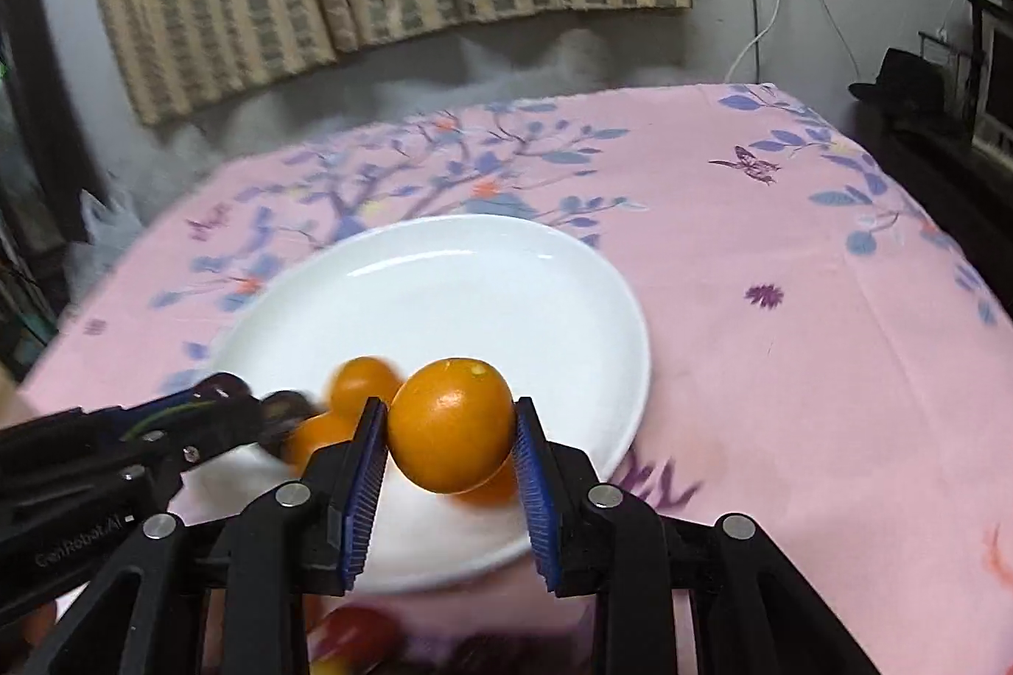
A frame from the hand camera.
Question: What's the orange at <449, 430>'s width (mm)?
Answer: about 31 millimeters

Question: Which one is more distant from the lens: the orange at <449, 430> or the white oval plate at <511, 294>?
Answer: the white oval plate

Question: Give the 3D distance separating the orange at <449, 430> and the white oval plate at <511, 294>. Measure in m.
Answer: about 0.186 meters

